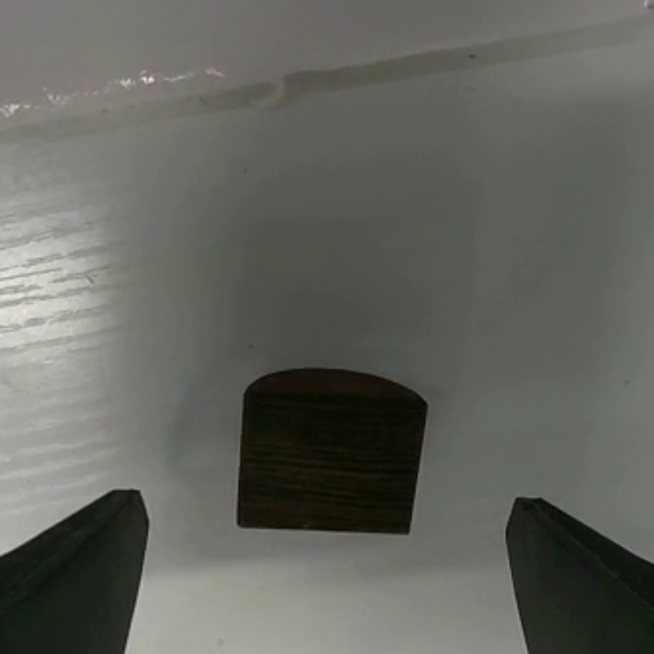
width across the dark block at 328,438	0.036m
